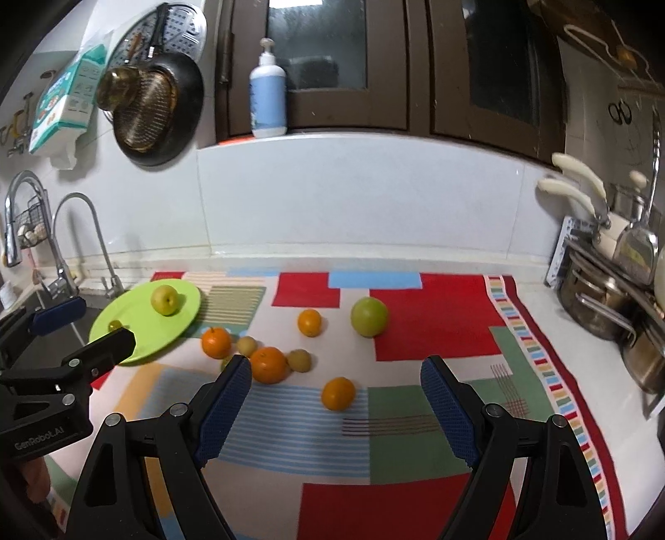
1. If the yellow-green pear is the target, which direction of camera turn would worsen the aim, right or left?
right
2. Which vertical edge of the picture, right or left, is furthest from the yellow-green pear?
right
